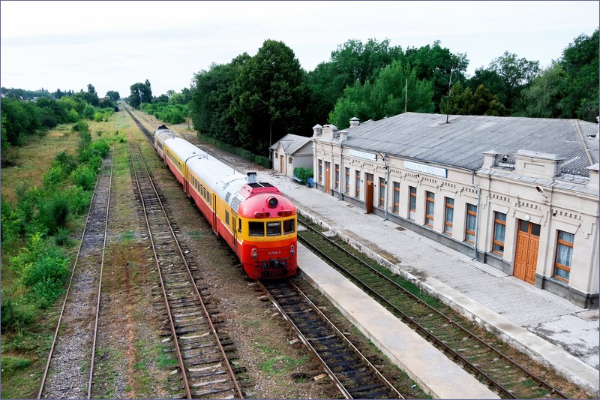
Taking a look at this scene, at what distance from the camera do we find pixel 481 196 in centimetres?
1814

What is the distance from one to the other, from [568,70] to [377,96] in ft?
77.4

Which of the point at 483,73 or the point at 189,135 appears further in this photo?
the point at 189,135

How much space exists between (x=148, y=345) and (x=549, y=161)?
13.4 m

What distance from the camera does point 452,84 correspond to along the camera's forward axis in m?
55.9

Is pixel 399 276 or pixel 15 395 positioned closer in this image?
pixel 15 395

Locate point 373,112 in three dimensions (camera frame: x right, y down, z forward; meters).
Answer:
(6.57, -7.88, 42.25)

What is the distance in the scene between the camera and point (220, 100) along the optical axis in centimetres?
5481

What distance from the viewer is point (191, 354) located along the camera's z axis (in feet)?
38.9

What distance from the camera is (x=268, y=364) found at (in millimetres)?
11406

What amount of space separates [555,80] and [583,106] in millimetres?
9092

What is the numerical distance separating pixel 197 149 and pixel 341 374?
24105 millimetres

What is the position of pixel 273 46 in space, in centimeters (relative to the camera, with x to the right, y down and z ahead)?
(-252, -1457, 4456)

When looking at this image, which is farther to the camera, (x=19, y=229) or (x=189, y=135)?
(x=189, y=135)

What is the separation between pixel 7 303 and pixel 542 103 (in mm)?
47110

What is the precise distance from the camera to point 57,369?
11.2m

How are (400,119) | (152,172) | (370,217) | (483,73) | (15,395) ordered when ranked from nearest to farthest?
1. (15,395)
2. (370,217)
3. (400,119)
4. (152,172)
5. (483,73)

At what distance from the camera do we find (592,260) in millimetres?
13805

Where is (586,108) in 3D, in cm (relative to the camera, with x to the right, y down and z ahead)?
(2255, -721, 3706)

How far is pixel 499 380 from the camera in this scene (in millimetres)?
10750

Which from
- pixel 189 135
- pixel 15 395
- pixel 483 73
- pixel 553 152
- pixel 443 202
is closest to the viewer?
pixel 15 395

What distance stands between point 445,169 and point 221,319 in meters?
11.5

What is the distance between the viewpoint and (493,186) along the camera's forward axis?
17.4 meters
